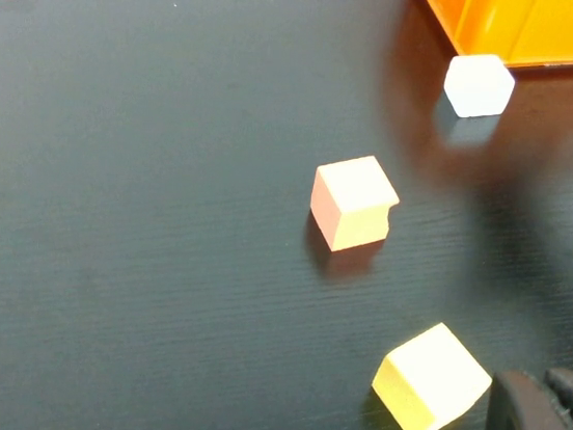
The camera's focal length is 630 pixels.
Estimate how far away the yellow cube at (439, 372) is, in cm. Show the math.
True span ~ 5.0 cm
Opposite edges: (388, 411), (468, 352)
Span in pixels = sqrt((468 - 388)**2 + (411 - 352)**2) = 99 px
Distance from the camera = focal length * true span / span in pixels = 630 * 5.0 / 99 = 31.8 cm
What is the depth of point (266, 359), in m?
0.33
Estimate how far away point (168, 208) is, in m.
0.39
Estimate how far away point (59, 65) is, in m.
0.46
